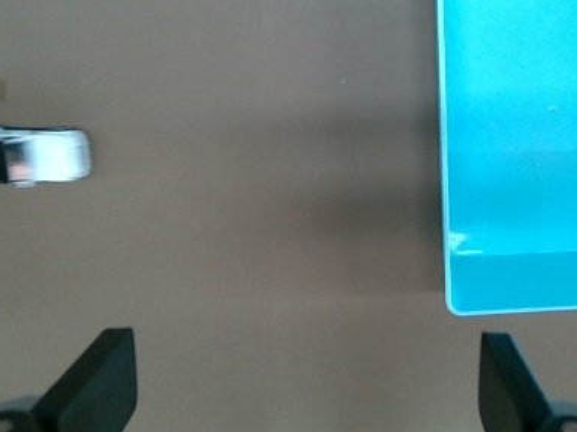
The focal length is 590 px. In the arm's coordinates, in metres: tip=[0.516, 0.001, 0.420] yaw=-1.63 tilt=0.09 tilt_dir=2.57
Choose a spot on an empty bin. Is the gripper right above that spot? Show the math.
Empty bin: at (471, 284)
Spot straight below the gripper: (354, 114)
Error right in the image ≈ 0.108 m
Error up in the image ≈ -0.152 m
Image right, in the arm's axes = (cos(yaw), sin(yaw)) = (cos(-1.63), sin(-1.63)) = (-0.059, -0.998)
Image up, in the arm's axes = (-sin(yaw), cos(yaw)) = (0.998, -0.059)
Move = error right × image right + error up × image up = 0.108 × (-0.059, -0.998) + (-0.152) × (0.998, -0.059) = (-0.158, -0.099) m
Goal = tip + move = (0.516, 0.001) + (-0.158, -0.099) = (0.358, -0.098) m
Length of the move = √((-0.158)² + (-0.099)²) = 0.186 m
Lined up (within 0.02 m)? 0.186 ≥ 0.02, so no
